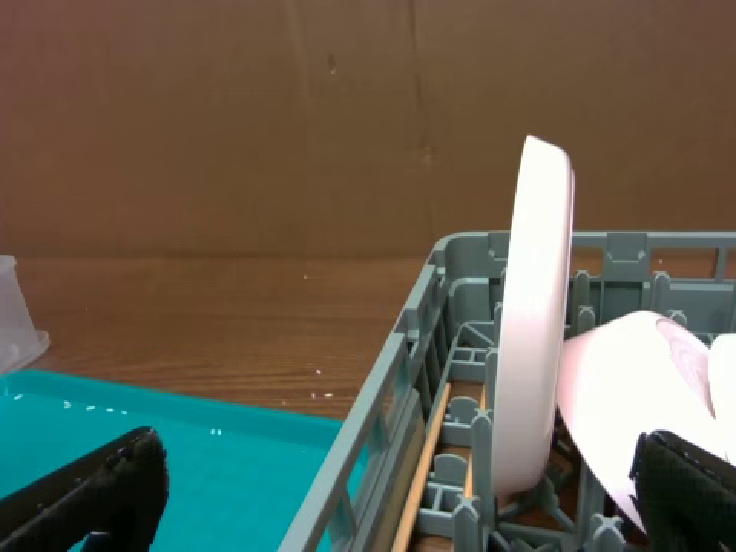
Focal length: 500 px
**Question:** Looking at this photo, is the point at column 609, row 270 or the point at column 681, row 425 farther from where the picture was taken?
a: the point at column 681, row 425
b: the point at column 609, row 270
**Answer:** b

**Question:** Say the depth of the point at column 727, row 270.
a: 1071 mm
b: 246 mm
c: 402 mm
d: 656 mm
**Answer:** c

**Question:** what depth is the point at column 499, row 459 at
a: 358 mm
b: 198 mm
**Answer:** b

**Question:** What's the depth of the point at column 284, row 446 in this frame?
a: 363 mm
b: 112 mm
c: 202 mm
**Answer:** a

